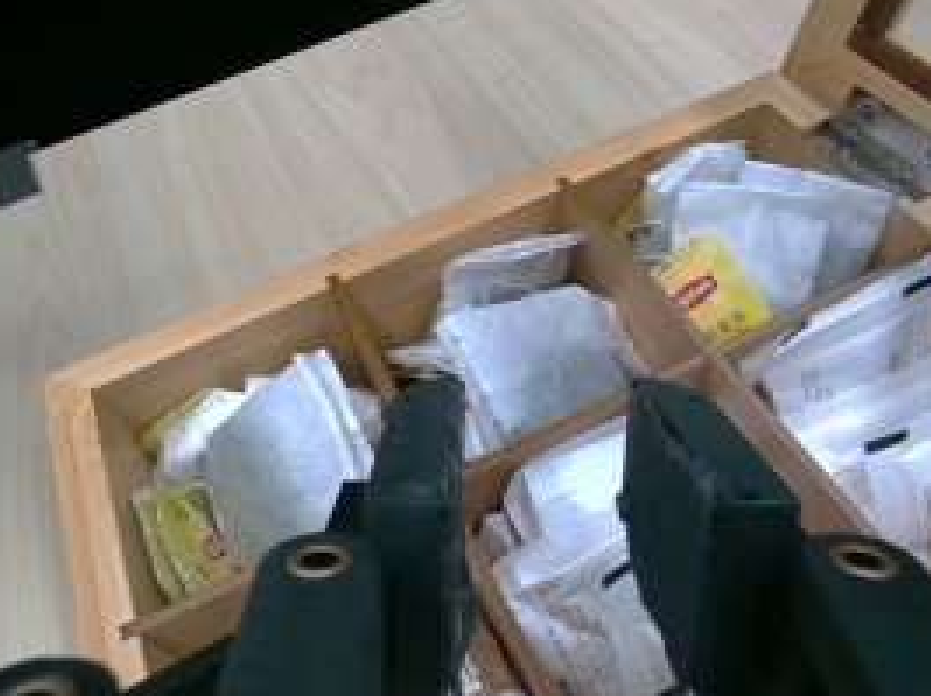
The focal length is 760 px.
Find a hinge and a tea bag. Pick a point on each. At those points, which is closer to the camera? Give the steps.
Hinge: pixel (873, 141), depth ~ 20.8 cm
Tea bag: pixel (292, 449), depth ~ 17.3 cm
Compare the depths: 17.3 < 20.8
Closer: tea bag
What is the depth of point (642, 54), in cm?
36.9
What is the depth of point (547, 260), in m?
0.208
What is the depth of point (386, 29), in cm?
41.0
